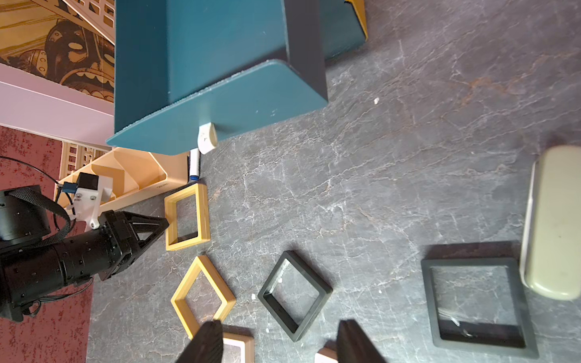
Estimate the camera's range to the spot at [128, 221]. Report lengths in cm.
37.6 cm from the camera.

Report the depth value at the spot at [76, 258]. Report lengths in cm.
I'd say 32.2 cm.

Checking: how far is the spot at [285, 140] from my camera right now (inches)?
It's 15.1 in away.

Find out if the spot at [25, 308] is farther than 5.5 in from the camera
yes

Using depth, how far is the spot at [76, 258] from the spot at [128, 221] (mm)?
Straight line: 74 mm.

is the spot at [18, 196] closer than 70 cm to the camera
yes

